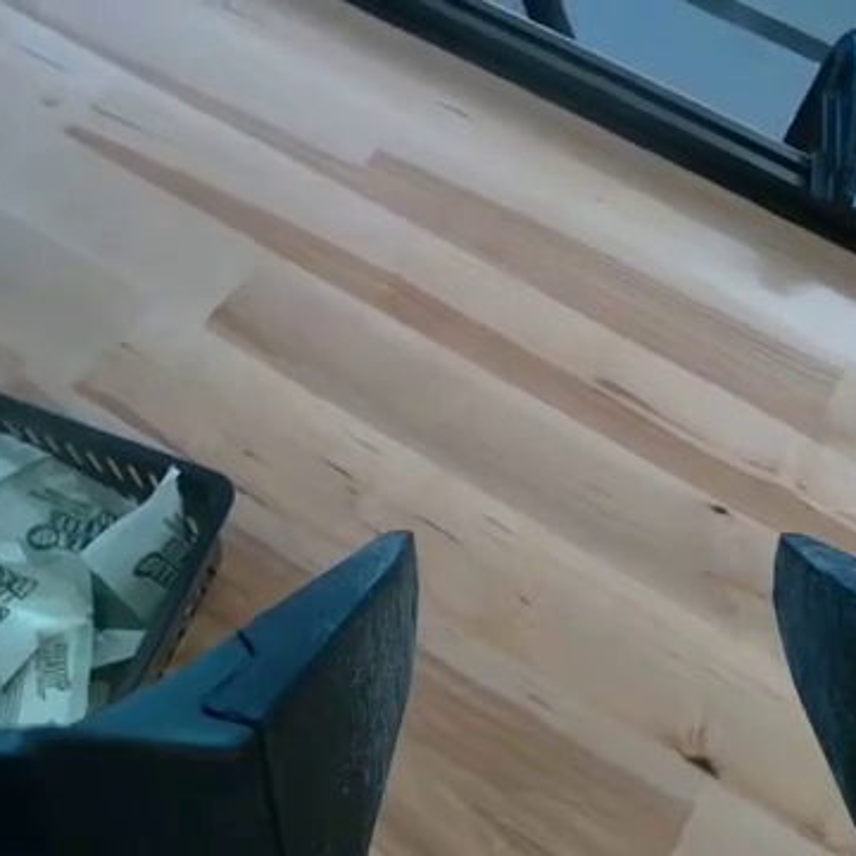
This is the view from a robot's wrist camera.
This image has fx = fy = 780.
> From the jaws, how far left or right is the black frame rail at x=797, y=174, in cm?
Best guess: 10.6 cm to the right.
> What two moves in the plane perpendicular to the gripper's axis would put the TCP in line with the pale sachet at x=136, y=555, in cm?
Go 12.1 cm to the left and 5.1 cm down.
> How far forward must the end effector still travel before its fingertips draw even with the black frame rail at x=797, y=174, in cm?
Looks like 26.9 cm.
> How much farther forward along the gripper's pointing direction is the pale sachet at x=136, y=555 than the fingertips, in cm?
The pale sachet at x=136, y=555 is 8.9 cm ahead.
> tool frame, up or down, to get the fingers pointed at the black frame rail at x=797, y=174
Go up.
